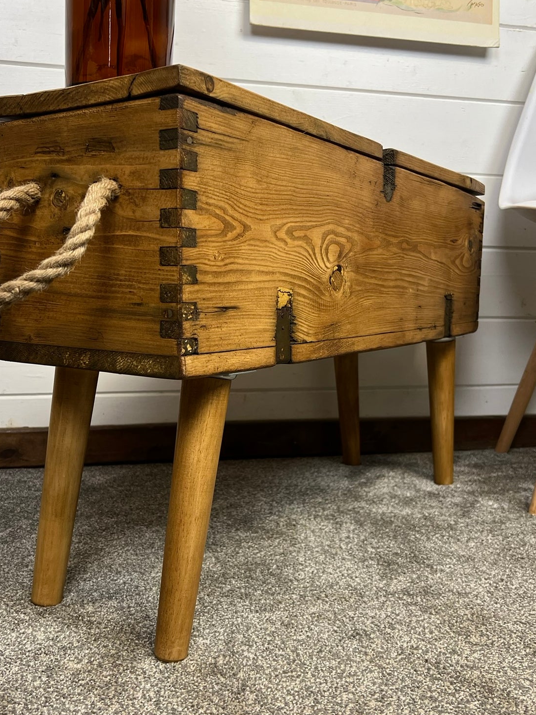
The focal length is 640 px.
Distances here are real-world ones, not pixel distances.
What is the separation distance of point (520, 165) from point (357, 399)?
59 cm

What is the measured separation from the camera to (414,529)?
1023mm

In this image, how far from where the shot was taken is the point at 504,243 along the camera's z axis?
1.57 m

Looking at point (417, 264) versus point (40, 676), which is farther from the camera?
point (417, 264)

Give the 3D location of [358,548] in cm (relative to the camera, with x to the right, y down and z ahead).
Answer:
(13, 28, 94)

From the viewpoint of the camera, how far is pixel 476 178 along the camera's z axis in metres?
1.55

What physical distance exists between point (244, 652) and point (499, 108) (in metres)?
1.37

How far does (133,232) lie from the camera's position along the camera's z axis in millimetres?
596

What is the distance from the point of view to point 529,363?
4.80 feet

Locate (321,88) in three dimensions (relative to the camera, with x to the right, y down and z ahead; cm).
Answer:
(11, -58, 140)

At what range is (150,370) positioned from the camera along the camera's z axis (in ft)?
1.95

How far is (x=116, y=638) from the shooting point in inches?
26.6

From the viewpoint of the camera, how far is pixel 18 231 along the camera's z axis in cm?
68

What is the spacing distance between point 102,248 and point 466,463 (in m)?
1.08

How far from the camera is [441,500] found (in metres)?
1.17

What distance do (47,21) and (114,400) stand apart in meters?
0.77

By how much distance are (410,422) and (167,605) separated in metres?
1.00

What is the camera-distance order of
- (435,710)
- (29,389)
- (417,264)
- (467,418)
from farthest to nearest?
(467,418)
(29,389)
(417,264)
(435,710)

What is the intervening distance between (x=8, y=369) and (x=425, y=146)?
1.04 metres

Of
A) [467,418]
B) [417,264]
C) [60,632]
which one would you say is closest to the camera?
[60,632]

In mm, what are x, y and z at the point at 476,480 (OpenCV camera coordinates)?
(418, 247, 1316)

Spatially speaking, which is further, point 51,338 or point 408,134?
point 408,134

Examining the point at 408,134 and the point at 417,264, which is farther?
the point at 408,134
